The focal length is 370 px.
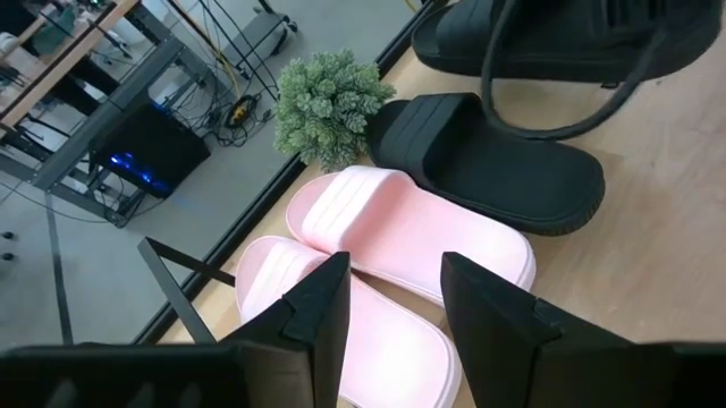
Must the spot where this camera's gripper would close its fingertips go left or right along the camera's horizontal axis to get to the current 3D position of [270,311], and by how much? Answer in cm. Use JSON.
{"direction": "left", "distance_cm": 2.8}

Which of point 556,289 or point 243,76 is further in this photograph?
point 243,76

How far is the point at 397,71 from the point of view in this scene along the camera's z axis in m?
0.548

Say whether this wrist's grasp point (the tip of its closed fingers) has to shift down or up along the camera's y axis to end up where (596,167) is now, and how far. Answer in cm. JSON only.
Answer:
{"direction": "up", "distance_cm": 4.9}

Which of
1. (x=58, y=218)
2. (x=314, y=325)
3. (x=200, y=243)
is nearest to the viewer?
(x=314, y=325)

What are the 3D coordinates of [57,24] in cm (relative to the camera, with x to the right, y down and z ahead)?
(-173.8, -103.3, 204.6)

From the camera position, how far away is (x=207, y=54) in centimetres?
272.0

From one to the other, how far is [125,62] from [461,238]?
2.829m

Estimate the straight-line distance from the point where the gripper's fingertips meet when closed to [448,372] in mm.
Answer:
170

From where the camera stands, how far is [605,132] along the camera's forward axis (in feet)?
1.169

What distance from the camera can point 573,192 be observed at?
27.0 cm

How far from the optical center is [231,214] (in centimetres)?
203.7

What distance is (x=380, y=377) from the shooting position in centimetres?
26.5

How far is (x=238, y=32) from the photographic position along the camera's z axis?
2924 mm

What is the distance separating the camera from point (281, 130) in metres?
0.427

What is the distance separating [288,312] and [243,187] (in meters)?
2.174

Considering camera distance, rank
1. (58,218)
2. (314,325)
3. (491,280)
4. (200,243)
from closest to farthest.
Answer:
(314,325)
(491,280)
(200,243)
(58,218)

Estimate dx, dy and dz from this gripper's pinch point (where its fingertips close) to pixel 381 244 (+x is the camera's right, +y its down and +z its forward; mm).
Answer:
(4, 13, 216)

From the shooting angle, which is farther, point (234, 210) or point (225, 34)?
point (225, 34)

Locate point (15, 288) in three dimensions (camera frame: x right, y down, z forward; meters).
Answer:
(-2.704, 0.625, 2.803)

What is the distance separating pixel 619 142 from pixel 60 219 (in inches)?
155.06

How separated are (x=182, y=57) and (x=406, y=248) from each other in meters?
2.717

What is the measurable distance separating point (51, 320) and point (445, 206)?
3.007m

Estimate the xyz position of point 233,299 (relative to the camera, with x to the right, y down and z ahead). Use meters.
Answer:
(-0.171, 0.119, 0.473)

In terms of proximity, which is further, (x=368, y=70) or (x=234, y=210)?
(x=234, y=210)

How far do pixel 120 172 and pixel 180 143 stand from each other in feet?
1.274

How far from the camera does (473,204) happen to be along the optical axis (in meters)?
0.308
